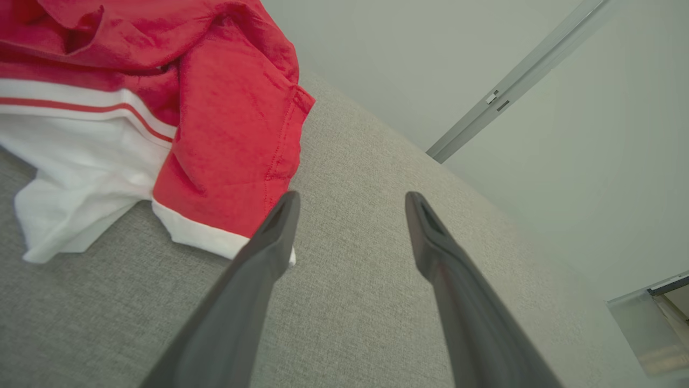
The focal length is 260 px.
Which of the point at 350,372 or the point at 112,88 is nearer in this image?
the point at 112,88

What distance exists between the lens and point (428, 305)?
8.85 inches

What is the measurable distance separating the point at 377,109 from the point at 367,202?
1.715 ft

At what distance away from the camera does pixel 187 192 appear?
14.6 cm

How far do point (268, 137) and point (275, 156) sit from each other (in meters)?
0.014

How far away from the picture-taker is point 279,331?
0.154 meters

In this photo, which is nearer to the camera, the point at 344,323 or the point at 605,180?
the point at 344,323

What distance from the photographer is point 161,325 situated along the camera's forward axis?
0.419 feet

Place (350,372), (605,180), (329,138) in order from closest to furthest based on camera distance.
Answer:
(350,372)
(329,138)
(605,180)

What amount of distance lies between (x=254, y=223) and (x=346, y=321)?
9.1 centimetres

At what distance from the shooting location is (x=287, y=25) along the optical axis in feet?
2.015

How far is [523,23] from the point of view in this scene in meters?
0.539

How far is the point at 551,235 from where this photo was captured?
82.5 cm

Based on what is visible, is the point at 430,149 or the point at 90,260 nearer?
the point at 90,260

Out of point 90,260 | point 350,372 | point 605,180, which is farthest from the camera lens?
point 605,180

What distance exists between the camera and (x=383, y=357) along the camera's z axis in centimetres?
17.9

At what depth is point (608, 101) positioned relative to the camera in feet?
1.951

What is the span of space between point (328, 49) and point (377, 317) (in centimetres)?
62.3

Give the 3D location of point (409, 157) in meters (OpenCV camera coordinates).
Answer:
(0.095, -0.040, 0.377)

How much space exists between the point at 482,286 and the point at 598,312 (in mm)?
623

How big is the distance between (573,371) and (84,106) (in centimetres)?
50.4

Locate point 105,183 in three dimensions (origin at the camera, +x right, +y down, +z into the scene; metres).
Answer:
(-0.112, -0.001, 0.121)

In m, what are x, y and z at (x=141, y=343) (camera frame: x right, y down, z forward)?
(-0.096, 0.075, 0.120)
